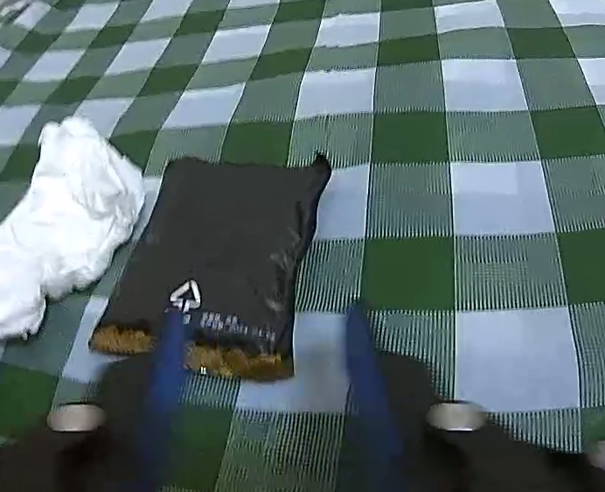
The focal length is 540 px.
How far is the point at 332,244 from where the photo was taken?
0.561 ft

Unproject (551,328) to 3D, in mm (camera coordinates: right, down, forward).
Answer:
(68, 24, 135)

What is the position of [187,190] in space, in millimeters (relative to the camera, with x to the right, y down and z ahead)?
(-39, -19, 180)

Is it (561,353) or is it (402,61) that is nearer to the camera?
(561,353)

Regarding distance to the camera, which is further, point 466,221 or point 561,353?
point 466,221

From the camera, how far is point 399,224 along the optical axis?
169 millimetres

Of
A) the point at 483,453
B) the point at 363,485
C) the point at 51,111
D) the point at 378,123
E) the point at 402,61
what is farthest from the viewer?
the point at 51,111

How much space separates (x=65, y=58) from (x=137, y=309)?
0.717 feet

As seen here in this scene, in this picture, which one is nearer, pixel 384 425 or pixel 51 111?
pixel 384 425

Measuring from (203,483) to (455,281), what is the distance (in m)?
0.090

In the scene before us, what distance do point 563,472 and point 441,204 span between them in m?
0.110

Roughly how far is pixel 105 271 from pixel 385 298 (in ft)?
0.321

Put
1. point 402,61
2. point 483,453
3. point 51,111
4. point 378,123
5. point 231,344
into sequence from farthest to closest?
point 51,111 > point 402,61 > point 378,123 > point 231,344 > point 483,453

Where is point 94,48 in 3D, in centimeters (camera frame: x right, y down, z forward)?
(-12.8, -12.0, 29.8)

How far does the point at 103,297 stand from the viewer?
0.578 ft

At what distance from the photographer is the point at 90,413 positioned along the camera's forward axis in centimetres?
8.0

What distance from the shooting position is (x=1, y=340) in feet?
0.559

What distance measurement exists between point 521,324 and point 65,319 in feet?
0.478

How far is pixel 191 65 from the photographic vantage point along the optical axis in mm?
262

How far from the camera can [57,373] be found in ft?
0.526

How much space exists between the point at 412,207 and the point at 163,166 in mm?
101

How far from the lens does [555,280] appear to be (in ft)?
0.471

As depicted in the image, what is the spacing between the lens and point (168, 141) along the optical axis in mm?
220
